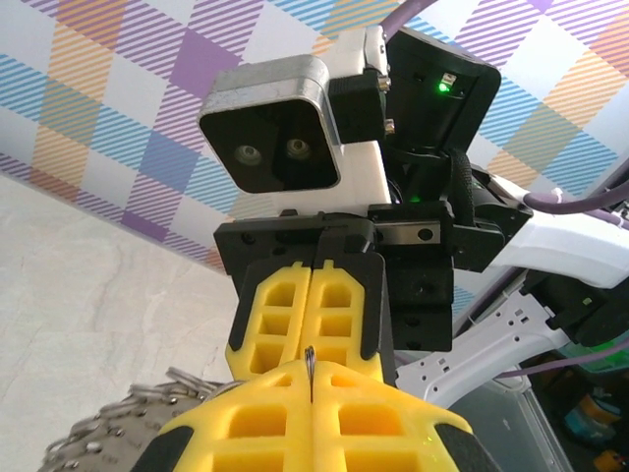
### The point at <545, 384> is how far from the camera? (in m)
Somewhere near 2.510 meters.

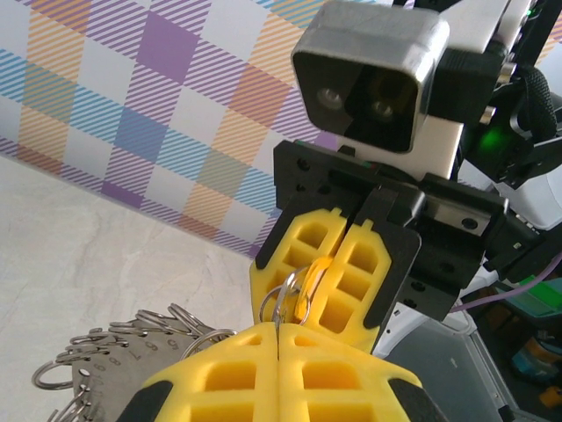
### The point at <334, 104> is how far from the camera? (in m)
Somewhere near 0.117 meters.

